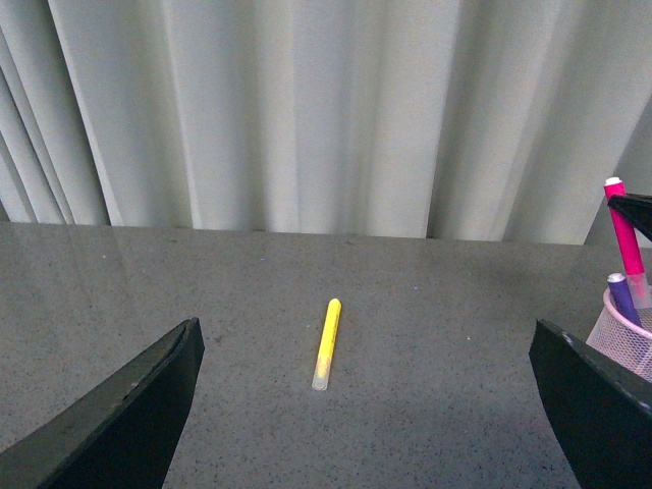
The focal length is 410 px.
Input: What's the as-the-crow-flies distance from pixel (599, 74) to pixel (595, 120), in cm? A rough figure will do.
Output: 6 centimeters
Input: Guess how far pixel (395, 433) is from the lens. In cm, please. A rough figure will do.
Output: 37 centimeters
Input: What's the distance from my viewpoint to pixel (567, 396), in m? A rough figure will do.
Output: 0.09 meters
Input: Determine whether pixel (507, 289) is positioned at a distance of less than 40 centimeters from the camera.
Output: no
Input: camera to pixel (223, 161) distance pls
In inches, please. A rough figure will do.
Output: 24 inches
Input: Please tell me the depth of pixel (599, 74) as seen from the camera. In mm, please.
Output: 551 millimeters
